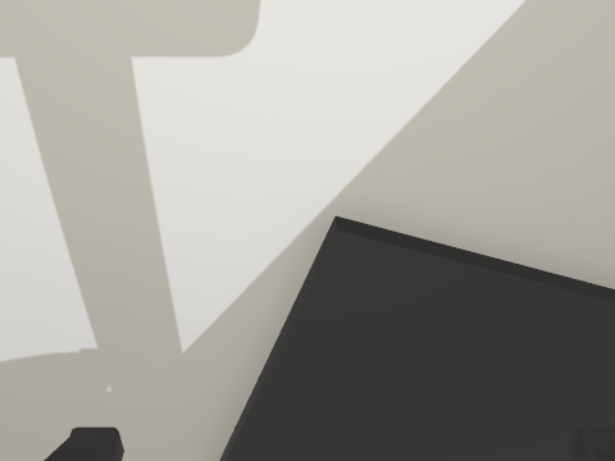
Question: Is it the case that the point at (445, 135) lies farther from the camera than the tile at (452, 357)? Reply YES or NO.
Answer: NO

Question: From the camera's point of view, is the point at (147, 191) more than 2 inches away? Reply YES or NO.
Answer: YES

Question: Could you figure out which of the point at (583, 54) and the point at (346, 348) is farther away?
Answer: The point at (346, 348)

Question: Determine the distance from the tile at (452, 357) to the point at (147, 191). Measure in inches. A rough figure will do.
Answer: 3 inches

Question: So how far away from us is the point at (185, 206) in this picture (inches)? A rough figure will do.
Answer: 4 inches

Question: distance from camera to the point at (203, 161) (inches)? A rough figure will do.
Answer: 4 inches

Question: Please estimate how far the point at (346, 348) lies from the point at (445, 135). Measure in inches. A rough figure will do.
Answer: 2 inches

